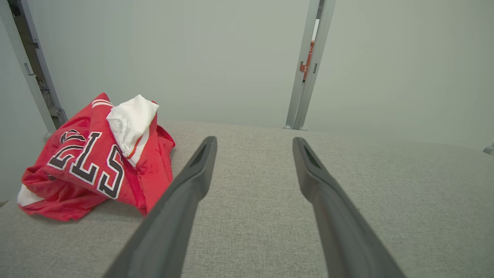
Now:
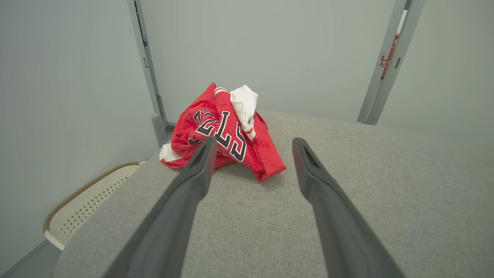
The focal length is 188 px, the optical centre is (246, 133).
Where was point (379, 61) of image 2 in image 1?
[299, 67]
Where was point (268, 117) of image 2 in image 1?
[183, 129]
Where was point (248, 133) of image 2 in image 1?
[129, 159]
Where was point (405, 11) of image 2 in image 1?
[317, 20]
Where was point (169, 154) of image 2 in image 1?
[26, 195]
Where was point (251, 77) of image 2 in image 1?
[174, 84]
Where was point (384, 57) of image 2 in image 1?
[303, 63]
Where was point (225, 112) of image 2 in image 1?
[95, 133]
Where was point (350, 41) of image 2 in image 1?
[271, 47]
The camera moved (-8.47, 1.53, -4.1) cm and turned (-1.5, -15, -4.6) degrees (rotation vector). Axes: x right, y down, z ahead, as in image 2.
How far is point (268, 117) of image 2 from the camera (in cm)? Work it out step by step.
Match in image 1: (183, 129)
Lens distortion: small
Without the rotation = (183, 129) rotated by (1.5, 15, 4.6) degrees = (235, 121)
Shift in x = 235 - 268 = -33 px
Pixels from centre = 235 - 246 = -11 px
Depth = (focal length · move right - pixels from centre · move ahead) / shift = (188 · (-8.47) - (-11) · (-4.1)) / (-33) = (-1592.36 - 45.1) / (-33) = -1637.46 / (-33) = 49.6 cm
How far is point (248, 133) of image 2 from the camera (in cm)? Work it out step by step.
Match in image 1: (129, 159)
Lens distortion: small
Without the rotation = (129, 159) rotated by (1.5, 15, 4.6) degrees = (188, 145)
Shift in x = 188 - 248 = -60 px
Pixels from centre = 188 - 246 = -58 px
Depth = (focal length · move right - pixels from centre · move ahead) / shift = (188 · (-8.47) - (-58) · (-4.1)) / (-60) = (-1592.36 - 237.8) / (-60) = -1830.16 / (-60) = 30.5 cm
